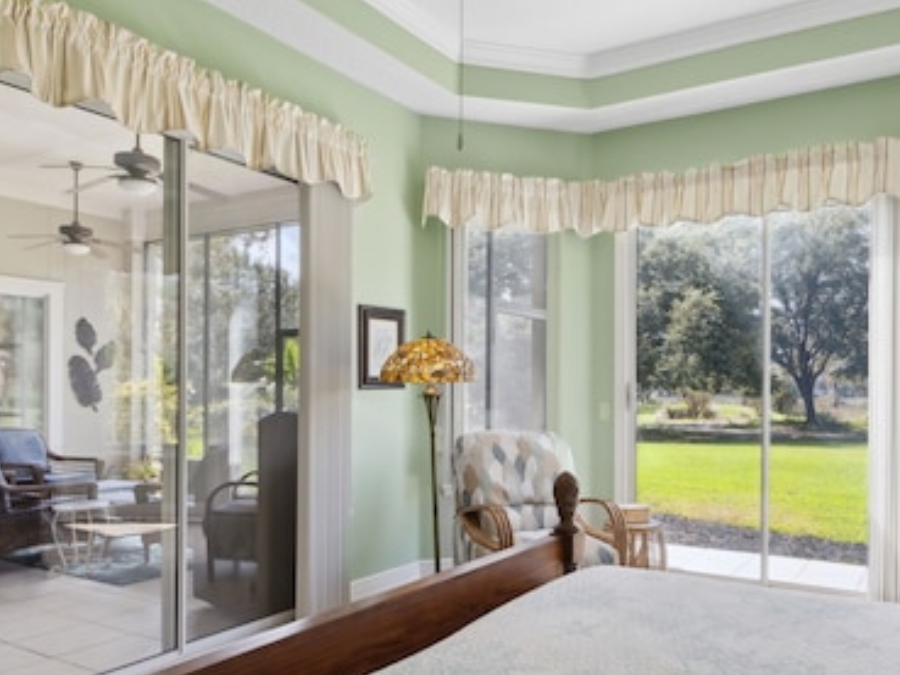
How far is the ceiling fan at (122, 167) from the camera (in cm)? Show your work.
Edges: (74, 193), (159, 157)
Real size: about 37.5 cm
Apparent size = sqrt((159 - 74)^2 + (193 - 157)^2) = 92 px
Focal length: about 720 px
Distance from the camera = focal length * real size / apparent size = 720 * 37.5 / 92 = 293.5 cm
